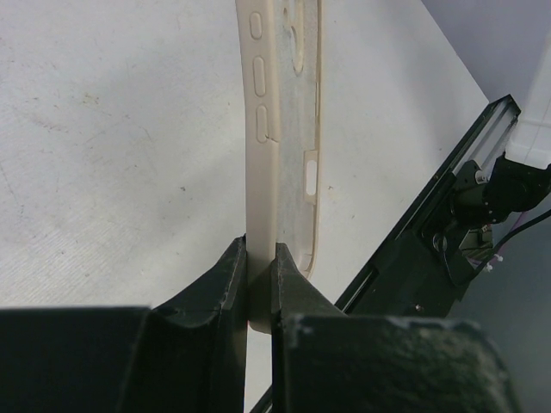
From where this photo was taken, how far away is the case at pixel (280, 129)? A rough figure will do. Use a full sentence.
The case at pixel (280, 129) lies at roughly 11 centimetres from the camera.
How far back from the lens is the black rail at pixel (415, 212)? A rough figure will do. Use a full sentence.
From the viewpoint of this photo, the black rail at pixel (415, 212) is 50 centimetres away.
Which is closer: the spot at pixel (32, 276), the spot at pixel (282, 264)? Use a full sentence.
When the spot at pixel (32, 276) and the spot at pixel (282, 264) are compared by distance to the camera, the closer is the spot at pixel (282, 264).
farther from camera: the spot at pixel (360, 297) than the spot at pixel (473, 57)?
no
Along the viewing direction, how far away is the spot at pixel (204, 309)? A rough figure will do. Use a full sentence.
The camera is separated from the spot at pixel (204, 309) by 8 centimetres.
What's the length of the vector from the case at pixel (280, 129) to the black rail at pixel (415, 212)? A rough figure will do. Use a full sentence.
Measured point to point, the case at pixel (280, 129) and the black rail at pixel (415, 212) are 45 centimetres apart.
